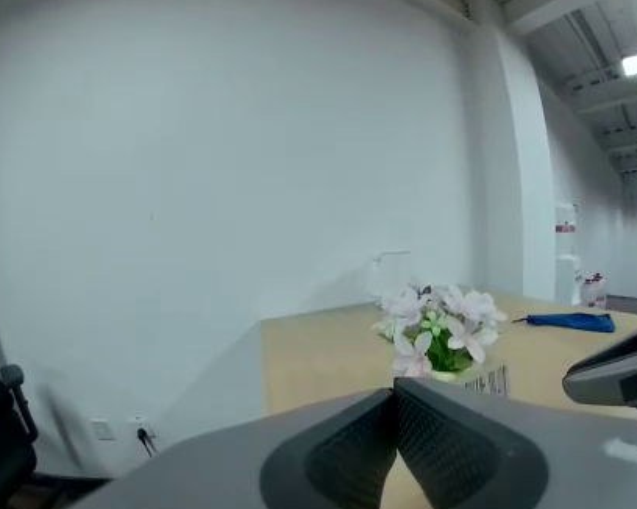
Prompt: am i right that point (291, 274) is further from camera than point (436, 113)
Return a boolean.
Response: False

Prompt: Tell me the distance from the viewpoint to point (427, 124). Roughly is fine.
Response: 42 in

Prompt: Is point (575, 185) nearer to the camera than point (180, 320), or the other way round?
Response: Point (180, 320)

Prompt: What's the depth to point (580, 222)? Roughly is fine.
Response: 65 in

Prompt: Point (427, 124) to point (436, 113), how far? Roughly is fine.
Response: 5 in

Prompt: I'd like the distance from the camera to point (417, 72). Roughly is fine.
Response: 41 in

